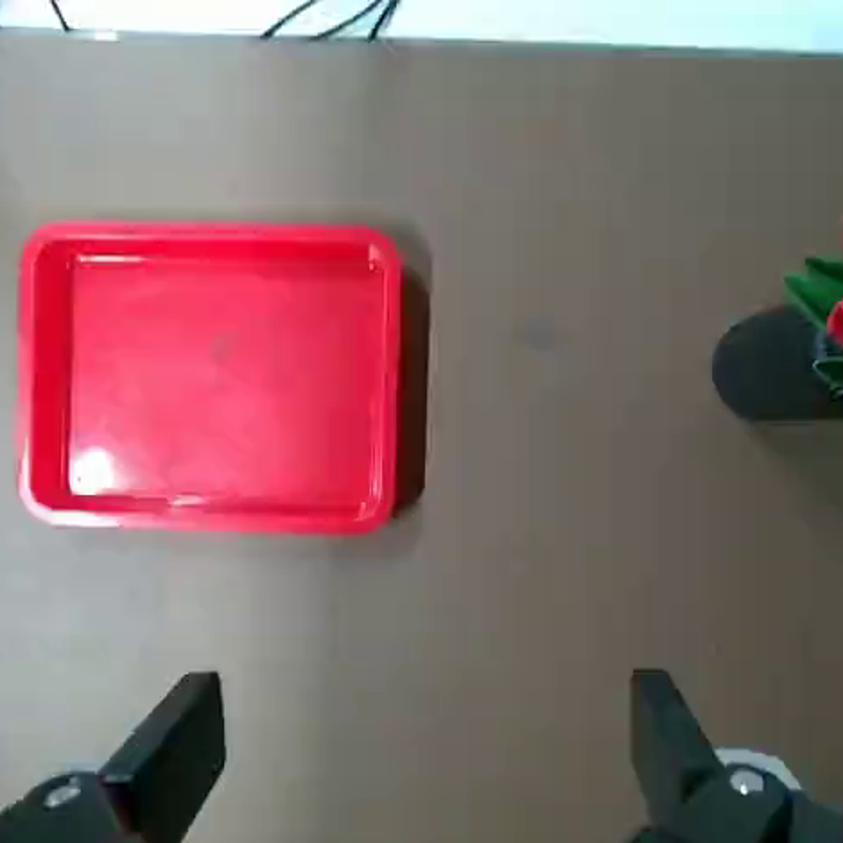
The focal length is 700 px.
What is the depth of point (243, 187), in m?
0.625
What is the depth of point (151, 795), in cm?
10.9
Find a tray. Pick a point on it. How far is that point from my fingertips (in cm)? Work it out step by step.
Where the fingertips would meet: at (432, 676), depth ≈ 15.6 cm
Tray: at (210, 368), depth ≈ 62.5 cm
Ahead = object depth - fingertip depth = 62.5 - 15.6 = 46.9 cm
Right of the fingertips ≈ -22.6 cm
Down from the fingertips ≈ -11.3 cm
Straight-line distance = √(ahead² + right² + down²) = √(46.9² + (-22.6)² + (-11.3)²) = 53.3 cm
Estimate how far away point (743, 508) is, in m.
0.619
